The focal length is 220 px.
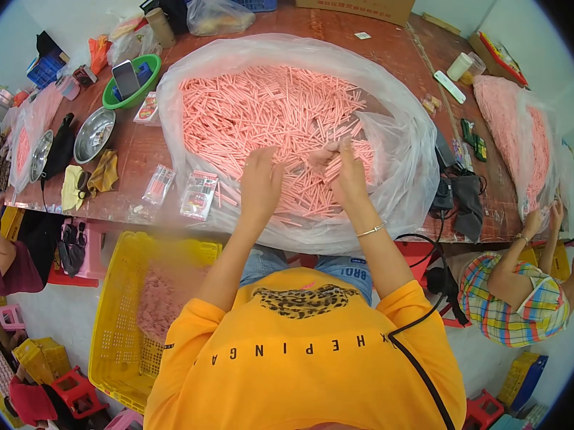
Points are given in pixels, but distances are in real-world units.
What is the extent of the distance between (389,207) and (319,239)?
0.527ft

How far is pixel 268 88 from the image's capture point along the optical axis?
1.504 feet

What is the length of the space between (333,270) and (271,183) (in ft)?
1.127

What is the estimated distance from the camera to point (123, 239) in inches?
23.97

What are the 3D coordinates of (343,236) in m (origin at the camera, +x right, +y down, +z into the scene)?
(0.116, 0.045, 0.441)

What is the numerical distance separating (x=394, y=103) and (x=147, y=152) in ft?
2.058

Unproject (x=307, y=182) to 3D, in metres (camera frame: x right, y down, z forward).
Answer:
(0.044, -0.070, 0.471)

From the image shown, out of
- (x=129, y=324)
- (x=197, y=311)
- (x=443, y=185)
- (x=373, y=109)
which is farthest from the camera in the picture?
(x=129, y=324)

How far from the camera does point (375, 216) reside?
1.187 feet

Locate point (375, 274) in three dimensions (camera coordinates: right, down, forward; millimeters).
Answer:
(165, 109, 374)

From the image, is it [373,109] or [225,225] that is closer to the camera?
[225,225]

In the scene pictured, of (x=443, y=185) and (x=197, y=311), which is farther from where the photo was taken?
(x=443, y=185)

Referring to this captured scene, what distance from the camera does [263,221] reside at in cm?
37.0

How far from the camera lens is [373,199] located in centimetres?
44.8

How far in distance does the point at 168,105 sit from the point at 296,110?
297mm

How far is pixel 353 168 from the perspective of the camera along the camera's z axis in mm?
367

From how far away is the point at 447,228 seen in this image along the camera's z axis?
465 mm

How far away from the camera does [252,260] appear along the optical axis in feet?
1.927

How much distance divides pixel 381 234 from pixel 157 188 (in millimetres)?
507

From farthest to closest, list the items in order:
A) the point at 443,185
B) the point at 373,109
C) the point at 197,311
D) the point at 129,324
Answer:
the point at 129,324 > the point at 373,109 > the point at 443,185 > the point at 197,311

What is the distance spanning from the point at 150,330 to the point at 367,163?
917 mm

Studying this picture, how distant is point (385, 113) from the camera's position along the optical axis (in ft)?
1.699
